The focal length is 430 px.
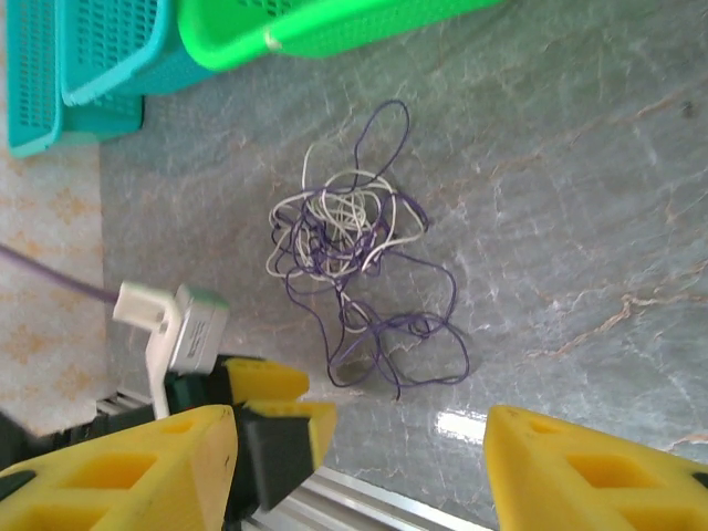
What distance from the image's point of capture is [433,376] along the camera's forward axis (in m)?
0.28

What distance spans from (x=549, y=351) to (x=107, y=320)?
0.67 meters

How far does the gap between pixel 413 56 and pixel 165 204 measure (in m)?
0.37

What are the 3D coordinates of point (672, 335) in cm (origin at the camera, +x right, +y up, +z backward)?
(14.6, -3.4, -19.9)

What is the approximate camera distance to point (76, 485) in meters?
0.06

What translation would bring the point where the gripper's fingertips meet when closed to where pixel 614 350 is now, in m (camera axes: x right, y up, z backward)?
(0.128, -0.009, -0.121)

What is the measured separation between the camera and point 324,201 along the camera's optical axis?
1.114ft

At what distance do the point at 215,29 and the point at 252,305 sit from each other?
0.23 metres

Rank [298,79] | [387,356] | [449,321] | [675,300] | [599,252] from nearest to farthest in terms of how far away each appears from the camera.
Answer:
[675,300] < [599,252] < [449,321] < [387,356] < [298,79]

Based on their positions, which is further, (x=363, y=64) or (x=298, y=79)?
(x=298, y=79)

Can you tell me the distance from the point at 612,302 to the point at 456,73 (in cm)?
16.2

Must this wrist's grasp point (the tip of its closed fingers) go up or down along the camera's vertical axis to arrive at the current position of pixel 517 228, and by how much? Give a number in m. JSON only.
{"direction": "up", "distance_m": 0.054}

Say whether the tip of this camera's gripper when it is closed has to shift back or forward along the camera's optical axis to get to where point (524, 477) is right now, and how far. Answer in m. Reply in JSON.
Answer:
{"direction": "back", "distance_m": 0.020}

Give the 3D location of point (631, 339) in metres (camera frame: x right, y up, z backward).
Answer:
(0.133, -0.038, -0.210)

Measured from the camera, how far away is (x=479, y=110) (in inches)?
10.20

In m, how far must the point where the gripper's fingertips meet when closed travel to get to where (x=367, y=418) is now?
0.24

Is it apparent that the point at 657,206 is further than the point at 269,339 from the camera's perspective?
No

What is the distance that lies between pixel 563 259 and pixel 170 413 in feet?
0.75

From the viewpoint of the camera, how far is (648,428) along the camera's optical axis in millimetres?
205

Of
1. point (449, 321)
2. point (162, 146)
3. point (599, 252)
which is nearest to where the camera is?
point (599, 252)

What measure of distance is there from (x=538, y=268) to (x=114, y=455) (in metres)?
0.22

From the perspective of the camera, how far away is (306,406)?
0.27m

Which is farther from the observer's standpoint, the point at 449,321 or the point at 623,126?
the point at 449,321

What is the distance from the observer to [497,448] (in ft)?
0.28

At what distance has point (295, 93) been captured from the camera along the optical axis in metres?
0.37

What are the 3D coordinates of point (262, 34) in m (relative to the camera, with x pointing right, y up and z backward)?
(-0.052, 0.124, -0.235)

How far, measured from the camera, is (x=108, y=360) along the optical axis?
2.200ft
